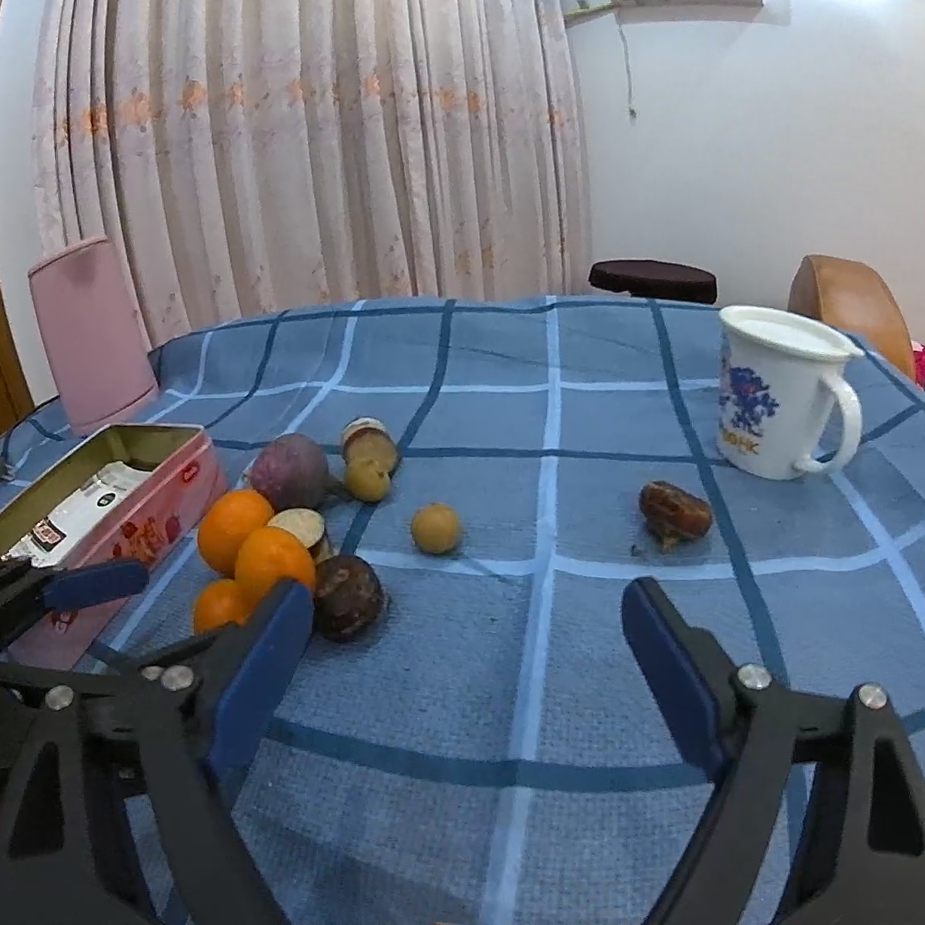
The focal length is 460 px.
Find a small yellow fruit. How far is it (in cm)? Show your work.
Position in the image: (435, 528)
Edges: (436, 502), (436, 556)
Span in the image = 556 − 502 = 54 px
True span ≈ 2.7 cm
Distance = focal length × true span ÷ span in the image = 460 × 2.7 ÷ 54 = 23.0 cm
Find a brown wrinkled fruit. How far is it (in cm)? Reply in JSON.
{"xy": [676, 515], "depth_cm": 20.5}
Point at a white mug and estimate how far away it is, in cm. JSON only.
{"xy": [779, 398], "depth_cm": 22.8}
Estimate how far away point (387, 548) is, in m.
0.239
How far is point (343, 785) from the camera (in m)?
0.130
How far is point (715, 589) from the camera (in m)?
0.192
